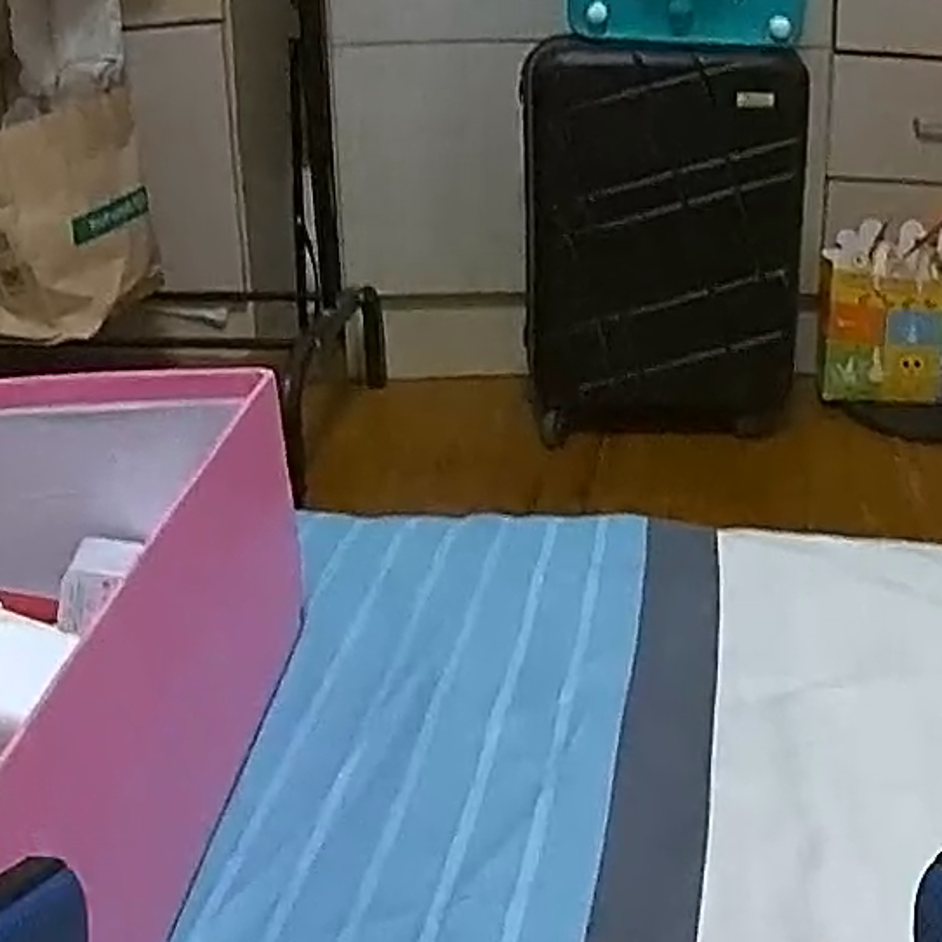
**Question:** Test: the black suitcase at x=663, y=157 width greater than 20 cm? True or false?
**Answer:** True

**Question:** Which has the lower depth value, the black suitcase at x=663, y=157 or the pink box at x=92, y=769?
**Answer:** The pink box, it seems.

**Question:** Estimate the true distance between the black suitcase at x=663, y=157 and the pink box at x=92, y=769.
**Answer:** About 136.1 cm.

